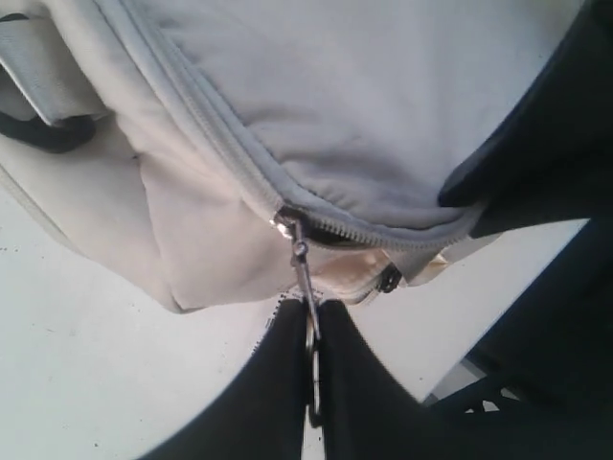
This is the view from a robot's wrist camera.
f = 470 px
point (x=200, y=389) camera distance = 14.1 in
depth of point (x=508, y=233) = 13.9 in
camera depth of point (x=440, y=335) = 14.5 in
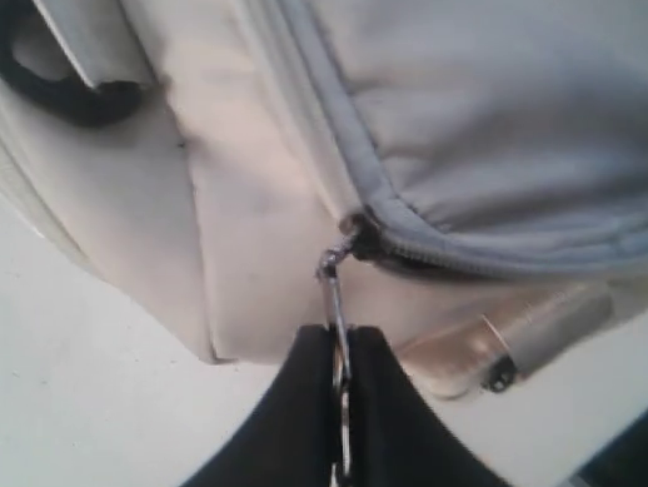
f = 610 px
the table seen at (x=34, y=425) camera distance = 13.9 in
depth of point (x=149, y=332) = 13.5 in
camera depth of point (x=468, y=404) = 13.7 in
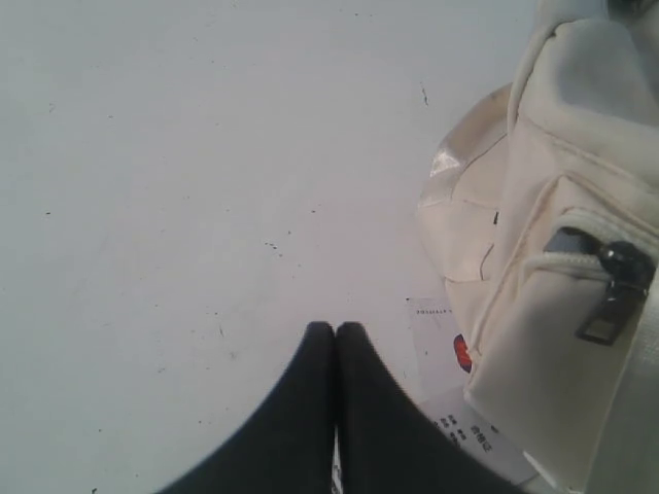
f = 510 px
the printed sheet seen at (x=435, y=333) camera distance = 10.8 in
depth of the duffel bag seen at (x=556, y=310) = 5.9 in
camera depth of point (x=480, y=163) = 11.5 in
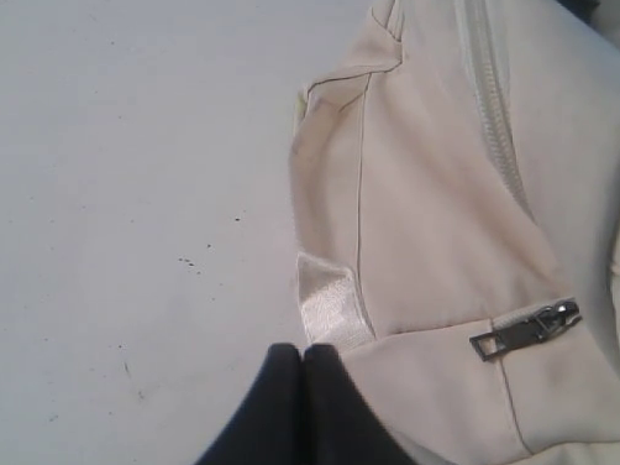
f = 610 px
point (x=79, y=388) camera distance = 10.4 in
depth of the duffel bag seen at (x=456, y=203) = 10.9 in
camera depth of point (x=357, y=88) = 15.2 in
